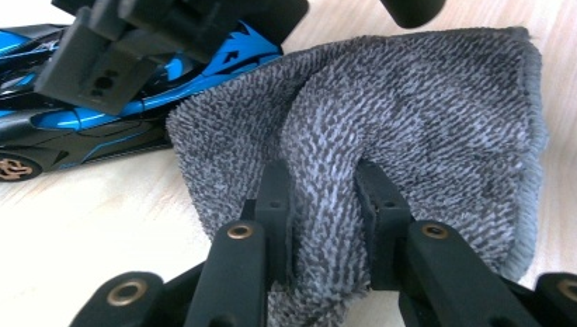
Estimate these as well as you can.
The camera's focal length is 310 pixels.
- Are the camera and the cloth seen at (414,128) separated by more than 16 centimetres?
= No.
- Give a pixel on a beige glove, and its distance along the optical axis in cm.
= Not in view.
